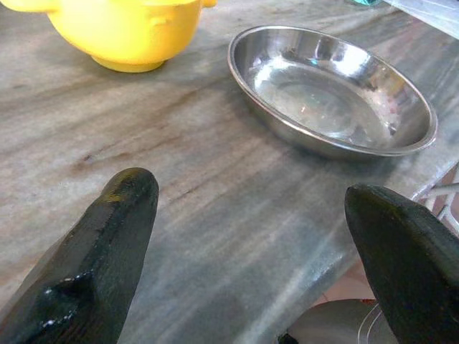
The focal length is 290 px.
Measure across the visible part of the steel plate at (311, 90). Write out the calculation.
Real span ≈ 14.3 cm
Edge pixels: (227, 59), (435, 135)
Span in the image = sqrt((435 - 227)^2 + (135 - 59)^2) = 221 px
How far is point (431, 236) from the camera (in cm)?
6.5
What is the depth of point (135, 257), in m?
0.077
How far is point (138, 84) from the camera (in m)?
0.193
